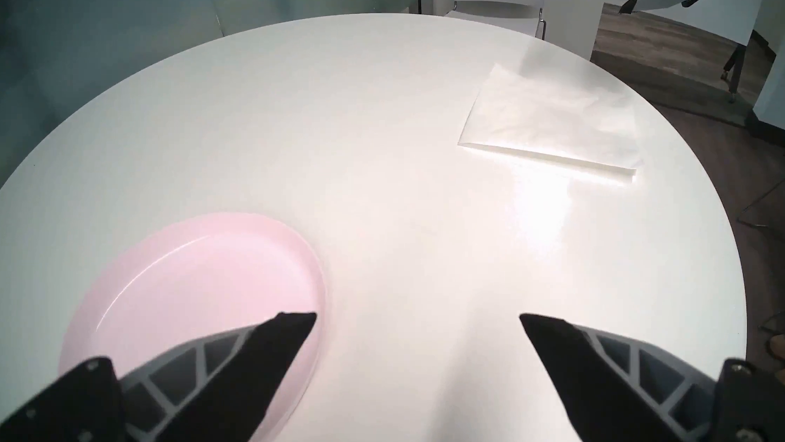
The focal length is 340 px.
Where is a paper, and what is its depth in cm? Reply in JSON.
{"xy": [578, 124], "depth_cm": 34.2}
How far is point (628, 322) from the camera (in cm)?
19.8
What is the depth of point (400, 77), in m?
0.43
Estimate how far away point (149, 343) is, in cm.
19.6
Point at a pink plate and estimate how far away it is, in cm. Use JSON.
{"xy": [210, 274], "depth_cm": 23.2}
